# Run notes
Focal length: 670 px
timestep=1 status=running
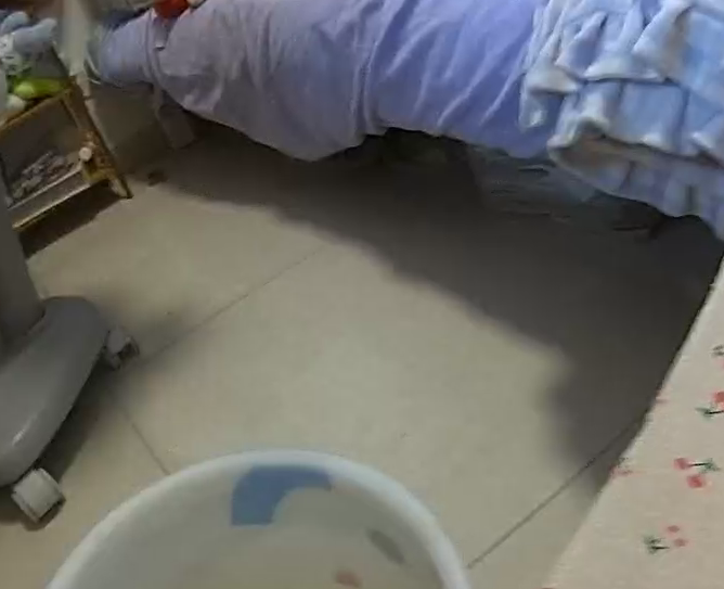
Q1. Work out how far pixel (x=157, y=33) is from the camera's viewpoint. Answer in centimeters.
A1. The depth is 123.0 centimetres.

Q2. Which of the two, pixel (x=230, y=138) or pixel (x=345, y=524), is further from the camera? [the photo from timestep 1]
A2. Farther: pixel (x=230, y=138)

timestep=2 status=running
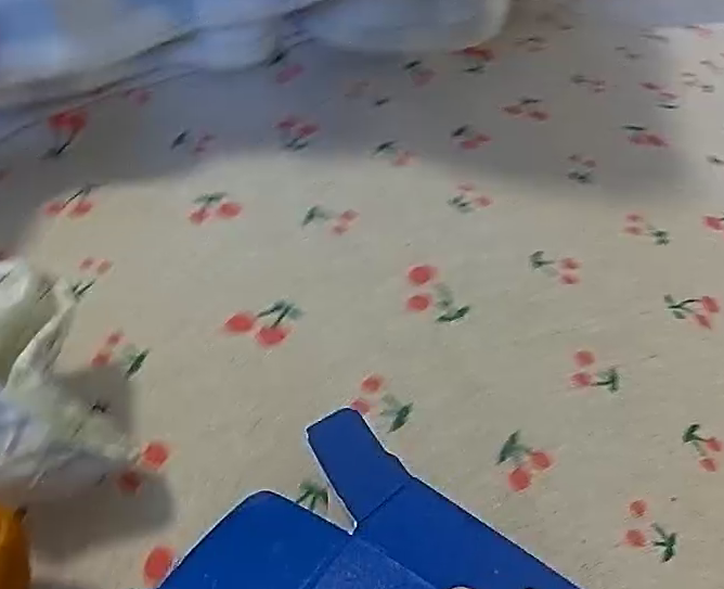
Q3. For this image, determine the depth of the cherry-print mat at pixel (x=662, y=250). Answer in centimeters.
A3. The depth is 18.4 centimetres.

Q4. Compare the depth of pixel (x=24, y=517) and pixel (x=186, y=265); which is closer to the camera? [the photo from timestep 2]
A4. It's pixel (x=24, y=517).

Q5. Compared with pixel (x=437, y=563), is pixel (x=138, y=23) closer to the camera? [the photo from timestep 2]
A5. no

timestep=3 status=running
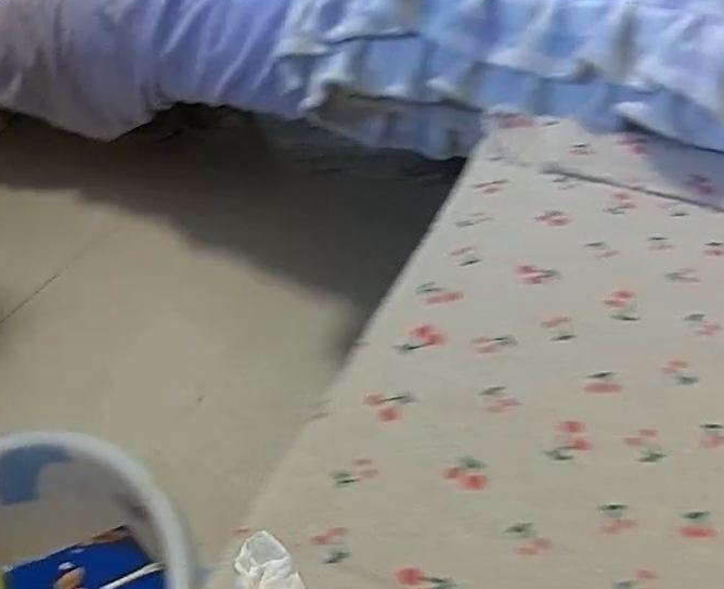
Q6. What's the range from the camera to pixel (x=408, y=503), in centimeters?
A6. The camera is 22.2 centimetres from pixel (x=408, y=503).

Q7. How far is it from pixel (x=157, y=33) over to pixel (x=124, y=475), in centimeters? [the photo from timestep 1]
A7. Roughly 89.7 centimetres in a straight line.

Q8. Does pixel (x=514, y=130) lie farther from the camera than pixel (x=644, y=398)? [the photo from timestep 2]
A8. yes

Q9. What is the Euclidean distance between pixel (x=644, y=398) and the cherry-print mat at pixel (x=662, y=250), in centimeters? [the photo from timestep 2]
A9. It comes to 5.6 centimetres.

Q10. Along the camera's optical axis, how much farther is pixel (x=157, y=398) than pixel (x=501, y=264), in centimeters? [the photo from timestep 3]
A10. The gap is 40.9 centimetres.

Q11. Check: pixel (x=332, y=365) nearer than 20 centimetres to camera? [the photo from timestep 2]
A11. yes

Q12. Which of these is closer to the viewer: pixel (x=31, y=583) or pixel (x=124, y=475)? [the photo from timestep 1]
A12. Going with pixel (x=31, y=583).

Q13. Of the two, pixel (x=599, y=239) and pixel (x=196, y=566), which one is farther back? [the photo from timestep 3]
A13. Pixel (x=599, y=239).

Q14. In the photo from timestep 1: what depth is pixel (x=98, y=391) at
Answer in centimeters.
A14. Pixel (x=98, y=391) sits about 92.4 centimetres away.

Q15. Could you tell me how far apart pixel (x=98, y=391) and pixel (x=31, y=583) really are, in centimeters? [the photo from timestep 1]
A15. roughly 33.1 centimetres

